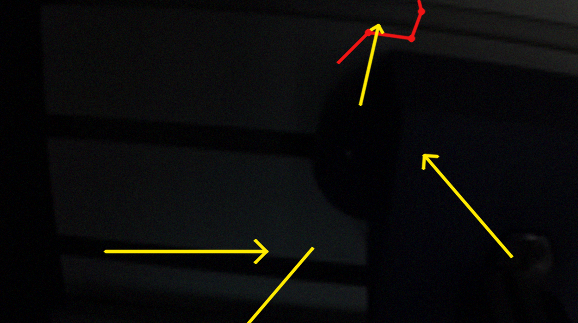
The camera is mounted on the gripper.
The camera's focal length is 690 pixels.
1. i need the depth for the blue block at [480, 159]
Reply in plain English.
It's 164 mm away.
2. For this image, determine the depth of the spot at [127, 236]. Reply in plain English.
262 mm, roughly.
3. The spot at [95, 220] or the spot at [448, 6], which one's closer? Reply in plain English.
Looks like the spot at [448, 6].
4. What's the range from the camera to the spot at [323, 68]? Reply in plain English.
It's roughly 231 mm from the lens.
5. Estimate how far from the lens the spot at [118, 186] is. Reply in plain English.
Roughly 254 mm from the viewpoint.
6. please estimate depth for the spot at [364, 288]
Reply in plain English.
That's 261 mm.
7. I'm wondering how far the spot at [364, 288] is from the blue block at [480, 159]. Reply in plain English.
110 mm
